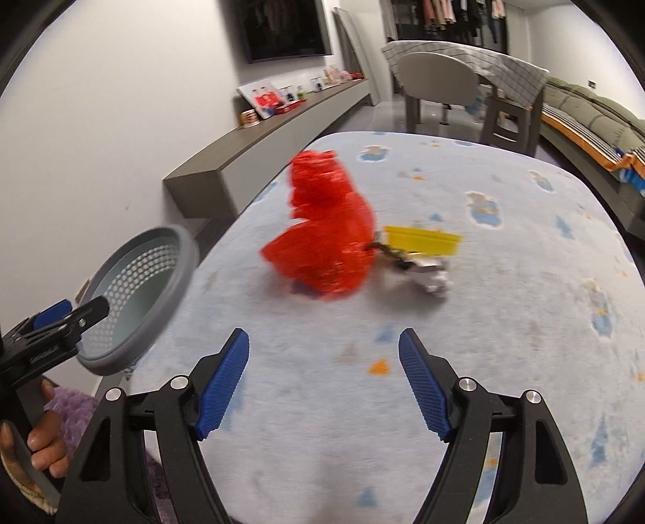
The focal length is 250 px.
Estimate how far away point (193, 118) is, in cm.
80.8
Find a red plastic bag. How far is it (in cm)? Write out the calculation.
Position in the image: (321, 252)
Edge pixels: (306, 284), (345, 172)
Apparent span = sqrt((345 - 306)^2 + (284 - 172)^2) = 119 px
True span ≈ 11.0 cm
Distance = focal length * true span / apparent span = 250 * 11.0 / 119 = 23.1 cm
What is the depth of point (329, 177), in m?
0.20
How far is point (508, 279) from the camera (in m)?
0.21
